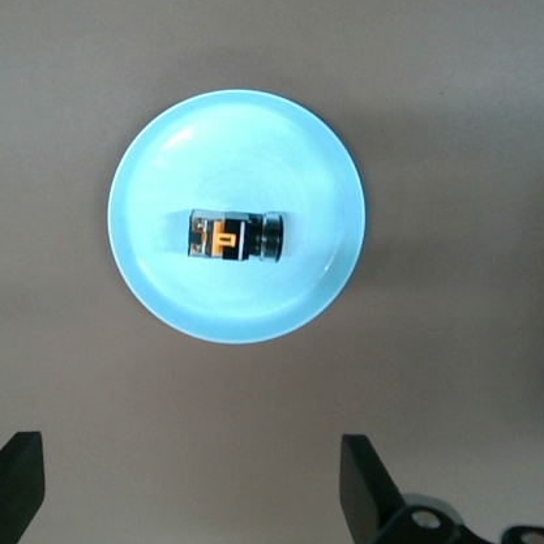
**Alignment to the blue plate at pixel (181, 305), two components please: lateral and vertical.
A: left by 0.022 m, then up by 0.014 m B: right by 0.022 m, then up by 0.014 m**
A: left by 0.022 m, then up by 0.014 m

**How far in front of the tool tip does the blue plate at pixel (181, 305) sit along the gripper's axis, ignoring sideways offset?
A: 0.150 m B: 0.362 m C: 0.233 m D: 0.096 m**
C: 0.233 m

